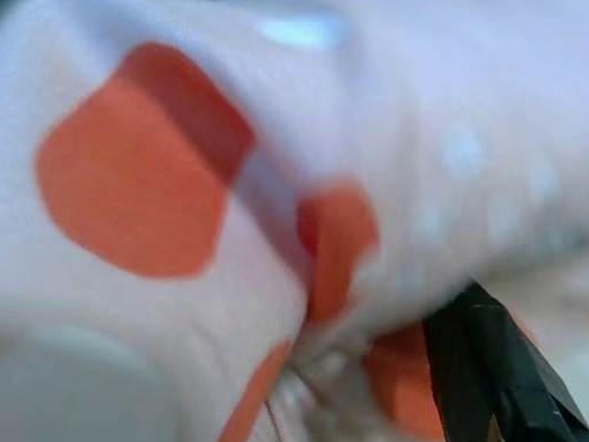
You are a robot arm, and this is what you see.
How far do you reckon the point at (508, 432) is from the point at (65, 371)? Report lengths in centimeters. Just the number.
=> 6.6
Between the point at (370, 413) and the point at (148, 381), which is nearer the lens?
=> point at (148, 381)
I want to know how far the point at (457, 264) is from the camera. Report lengths in centimeters. Just the number.
=> 7.6
depth of the point at (91, 415)
Report lengths in centimeters. Just the number.
=> 7.2
The point at (65, 371) and the point at (343, 426): which is further from the camera?
=> point at (343, 426)
Say the depth of the point at (508, 432). Report lengths in centimeters. Just the number.
=> 6.7
